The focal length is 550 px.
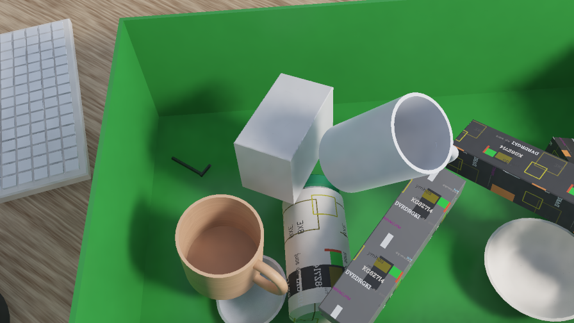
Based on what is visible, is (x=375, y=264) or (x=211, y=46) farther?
(x=211, y=46)

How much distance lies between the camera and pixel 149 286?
1.978ft

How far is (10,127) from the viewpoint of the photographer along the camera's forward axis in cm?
72.0

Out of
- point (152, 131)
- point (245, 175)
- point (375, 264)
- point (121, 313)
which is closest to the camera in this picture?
point (375, 264)

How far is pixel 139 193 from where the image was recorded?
61.7 cm

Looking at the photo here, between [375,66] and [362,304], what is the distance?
0.322 m

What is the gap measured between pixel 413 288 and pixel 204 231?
0.233m

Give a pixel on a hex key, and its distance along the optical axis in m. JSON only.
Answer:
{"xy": [191, 168], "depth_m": 0.684}

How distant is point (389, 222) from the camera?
506 millimetres

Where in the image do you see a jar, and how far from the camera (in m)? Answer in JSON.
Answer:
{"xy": [314, 247], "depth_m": 0.547}

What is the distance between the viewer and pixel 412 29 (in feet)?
2.087

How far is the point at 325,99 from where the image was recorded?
0.566m

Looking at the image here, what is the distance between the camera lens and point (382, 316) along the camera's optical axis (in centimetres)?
57.4

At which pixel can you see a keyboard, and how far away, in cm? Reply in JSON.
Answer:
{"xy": [40, 111], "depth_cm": 73.3}

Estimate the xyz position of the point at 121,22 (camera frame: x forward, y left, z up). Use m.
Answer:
(0.599, 0.181, 0.152)

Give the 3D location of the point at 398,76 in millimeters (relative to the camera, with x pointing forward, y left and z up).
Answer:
(701, -142, 108)

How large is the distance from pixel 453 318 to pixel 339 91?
0.312 meters

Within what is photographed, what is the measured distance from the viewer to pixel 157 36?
621mm

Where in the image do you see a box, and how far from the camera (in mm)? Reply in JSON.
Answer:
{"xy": [284, 137], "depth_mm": 536}

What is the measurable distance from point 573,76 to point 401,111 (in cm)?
37.5

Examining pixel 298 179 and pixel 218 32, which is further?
pixel 218 32
